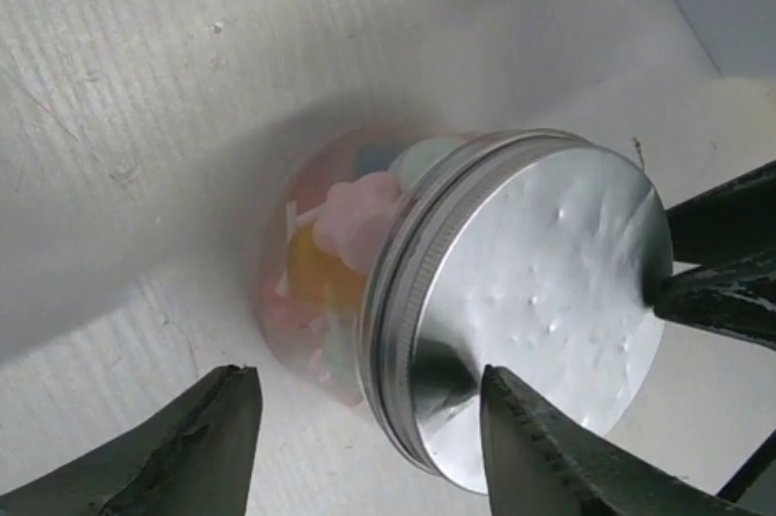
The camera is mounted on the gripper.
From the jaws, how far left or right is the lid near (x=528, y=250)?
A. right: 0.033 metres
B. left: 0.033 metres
A. right: 0.033 metres
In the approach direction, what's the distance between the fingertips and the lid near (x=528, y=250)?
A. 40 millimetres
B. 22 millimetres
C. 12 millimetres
B. 22 millimetres
